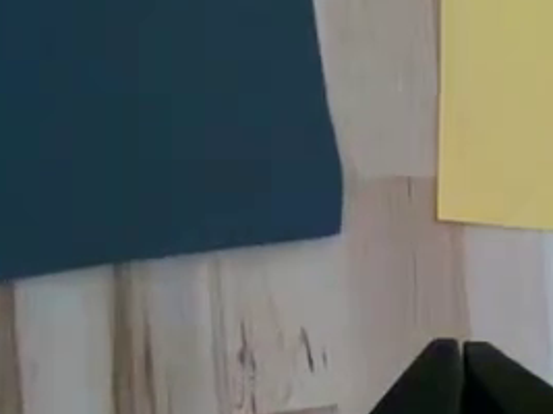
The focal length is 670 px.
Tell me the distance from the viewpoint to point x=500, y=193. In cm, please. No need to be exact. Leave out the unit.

26

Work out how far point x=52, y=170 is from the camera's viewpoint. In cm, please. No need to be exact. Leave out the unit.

23

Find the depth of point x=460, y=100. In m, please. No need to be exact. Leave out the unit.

0.26

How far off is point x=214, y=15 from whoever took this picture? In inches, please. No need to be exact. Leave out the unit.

10

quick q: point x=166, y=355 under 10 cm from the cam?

No.

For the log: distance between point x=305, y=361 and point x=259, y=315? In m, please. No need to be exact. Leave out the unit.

0.02

